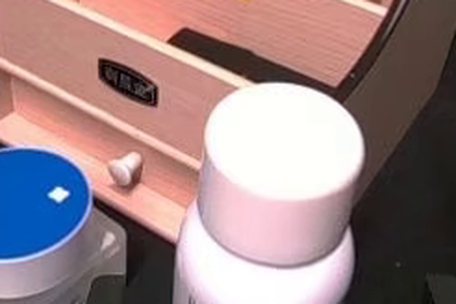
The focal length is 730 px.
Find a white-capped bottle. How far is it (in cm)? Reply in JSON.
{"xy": [266, 249], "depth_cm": 15.4}
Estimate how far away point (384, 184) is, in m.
0.355
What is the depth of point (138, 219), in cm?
31.9
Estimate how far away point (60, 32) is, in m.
0.301
